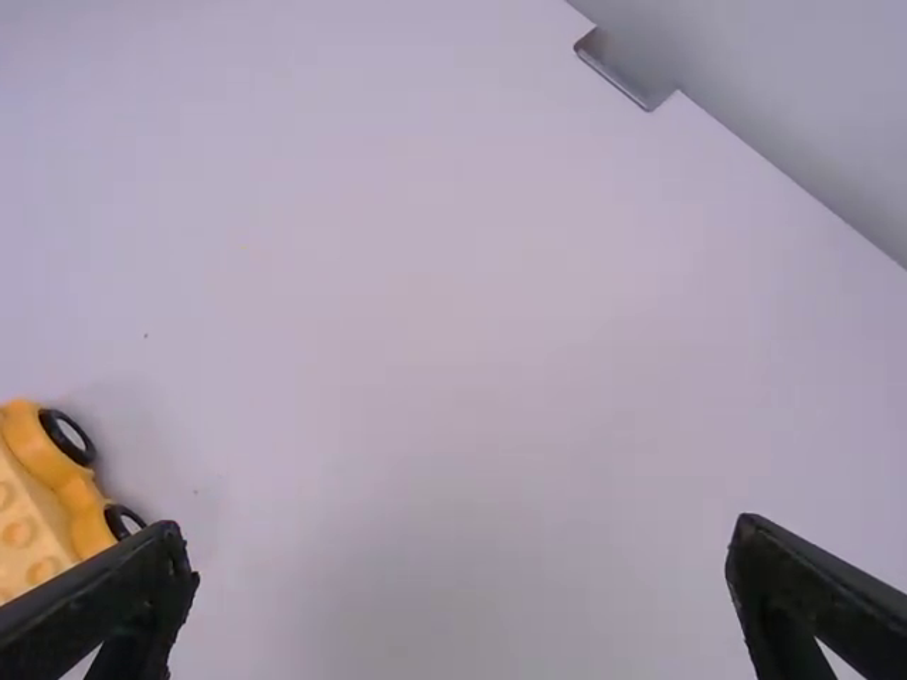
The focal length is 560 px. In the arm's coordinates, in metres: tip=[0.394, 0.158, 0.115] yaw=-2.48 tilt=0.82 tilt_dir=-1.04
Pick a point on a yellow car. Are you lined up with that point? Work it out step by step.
Yellow car: at (43, 507)
Where the gripper would land if it went straight down: (411, 554)
Offset right in the image ≈ -0.131 m
Offset up in the image ≈ 0.014 m
Image right, in the arm's axes = (cos(yaw), sin(yaw)) = (cos(-2.48), sin(-2.48)) = (-0.789, -0.614)
Image up, in the arm's axes = (-sin(yaw), cos(yaw)) = (0.614, -0.789)
Move = offset right × image right + offset up × image up = -0.131 × (-0.789, -0.614) + 0.014 × (0.614, -0.789) = (0.112, 0.069) m
Target = tip + move = (0.394, 0.158) + (0.112, 0.069) = (0.506, 0.227) m
Length of the move = √(0.112² + 0.069²) = 0.132 m
Lined up (within 0.02 m)? 0.132 ≥ 0.02, so no
